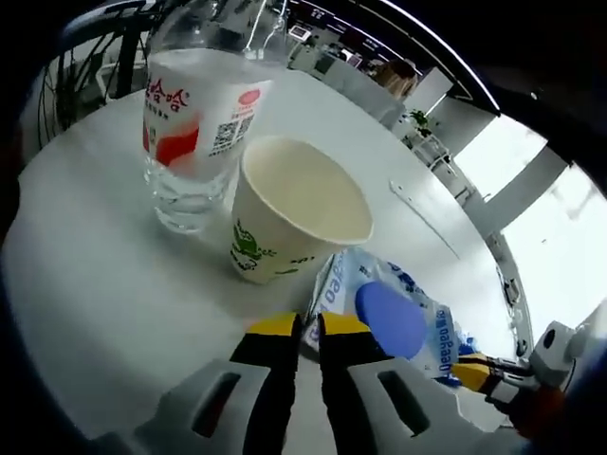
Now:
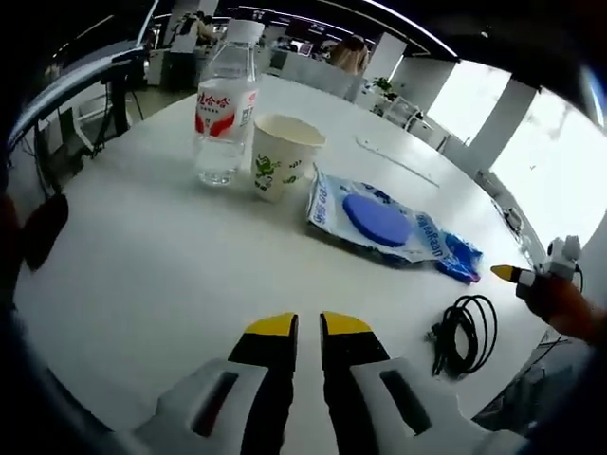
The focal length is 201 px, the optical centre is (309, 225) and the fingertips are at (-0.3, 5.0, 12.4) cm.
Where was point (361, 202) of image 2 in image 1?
[380, 294]
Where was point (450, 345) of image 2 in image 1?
out of view
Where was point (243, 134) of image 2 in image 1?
[223, 163]
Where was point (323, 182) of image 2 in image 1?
[340, 265]
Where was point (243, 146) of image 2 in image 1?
[223, 182]
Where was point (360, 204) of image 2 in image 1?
[378, 298]
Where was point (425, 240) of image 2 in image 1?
[436, 348]
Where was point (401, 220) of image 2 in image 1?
[420, 321]
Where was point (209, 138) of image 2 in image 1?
[157, 165]
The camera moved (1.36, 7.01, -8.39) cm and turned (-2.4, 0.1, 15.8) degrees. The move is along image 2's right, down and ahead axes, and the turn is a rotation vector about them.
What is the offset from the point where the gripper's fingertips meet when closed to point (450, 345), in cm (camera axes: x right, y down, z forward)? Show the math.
Same point in image 1: out of view, so can't triangulate
Depth ≈ 15.1 cm
Right of the camera ≈ 15.6 cm
Down from the camera ≈ 13.3 cm
From the fingertips = (right, down, depth) - fingertips = (15.6, 13.3, 15.1) - (-0.3, 5.0, 12.4) = (15.9, 8.3, 2.7) cm
Is that point where the fingertips would close? no
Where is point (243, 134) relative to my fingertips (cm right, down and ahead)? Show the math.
Same point in image 1: (223, 163)
Lens distortion: too large to triangulate
Depth ≈ 17.3 cm
Right of the camera ≈ -6.4 cm
Down from the camera ≈ -8.9 cm
From the fingertips = (right, down, depth) - fingertips = (-6.4, -8.9, 17.3) - (-0.3, 5.0, 12.4) = (-6.1, -13.9, 4.9) cm
Is that point where the fingertips would close? no
